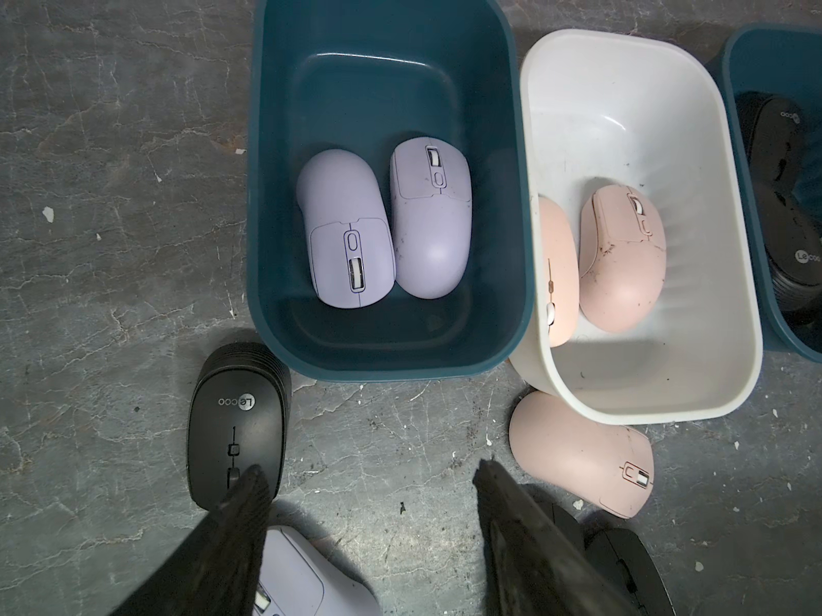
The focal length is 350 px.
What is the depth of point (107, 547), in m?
0.213
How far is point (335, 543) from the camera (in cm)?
23.3
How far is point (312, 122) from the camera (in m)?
0.264
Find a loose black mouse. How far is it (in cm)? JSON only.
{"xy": [234, 426], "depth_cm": 20.6}
